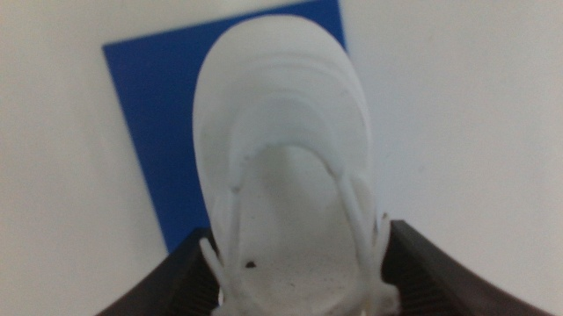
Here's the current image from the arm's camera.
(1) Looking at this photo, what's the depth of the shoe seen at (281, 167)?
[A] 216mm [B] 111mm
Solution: B
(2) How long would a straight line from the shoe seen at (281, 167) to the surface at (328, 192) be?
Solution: 15mm
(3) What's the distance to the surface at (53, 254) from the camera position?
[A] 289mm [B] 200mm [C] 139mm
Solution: B
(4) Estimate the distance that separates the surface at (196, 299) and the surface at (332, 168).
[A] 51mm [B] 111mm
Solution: A
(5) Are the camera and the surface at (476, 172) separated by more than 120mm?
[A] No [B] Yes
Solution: B
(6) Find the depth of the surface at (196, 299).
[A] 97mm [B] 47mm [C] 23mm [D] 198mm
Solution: A
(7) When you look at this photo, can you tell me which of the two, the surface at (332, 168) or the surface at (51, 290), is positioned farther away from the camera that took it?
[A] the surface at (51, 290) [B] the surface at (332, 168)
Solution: A
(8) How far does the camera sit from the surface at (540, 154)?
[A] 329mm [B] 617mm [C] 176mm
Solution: C
